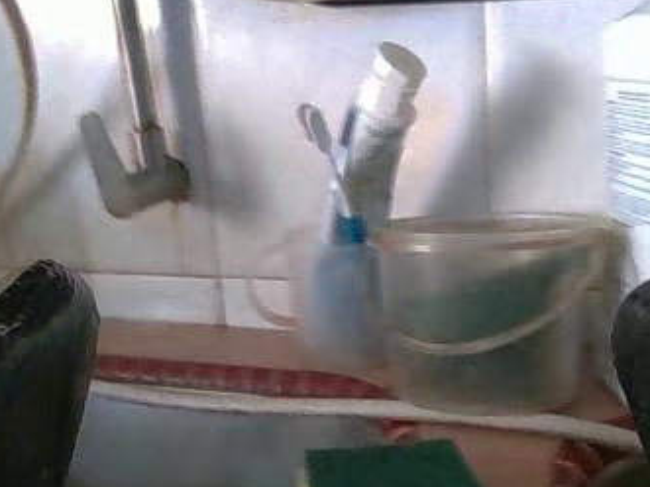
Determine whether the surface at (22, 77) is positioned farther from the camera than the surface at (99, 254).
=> No
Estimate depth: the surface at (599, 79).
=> Close to 0.454 m.
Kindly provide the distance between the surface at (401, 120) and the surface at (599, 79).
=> Best guess: 0.124 m.
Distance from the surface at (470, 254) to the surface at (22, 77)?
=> I get 0.322 m.
